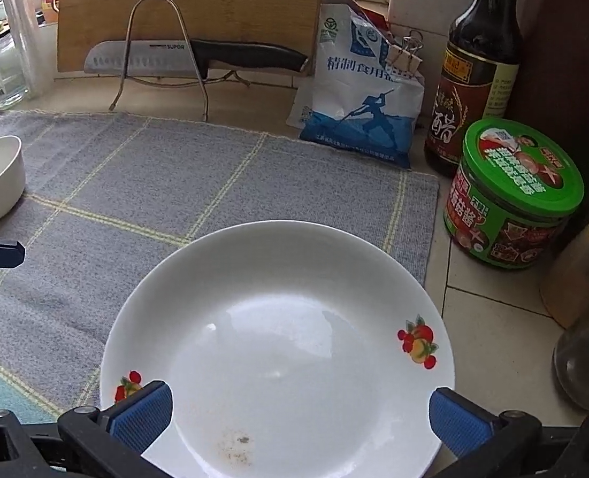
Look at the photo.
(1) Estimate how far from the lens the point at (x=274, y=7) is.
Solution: about 36.5 centimetres
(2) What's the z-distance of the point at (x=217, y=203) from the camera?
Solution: about 33.0 centimetres
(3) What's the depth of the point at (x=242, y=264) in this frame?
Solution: about 24.7 centimetres
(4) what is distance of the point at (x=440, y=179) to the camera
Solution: about 36.0 centimetres
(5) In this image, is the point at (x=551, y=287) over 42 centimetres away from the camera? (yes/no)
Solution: no
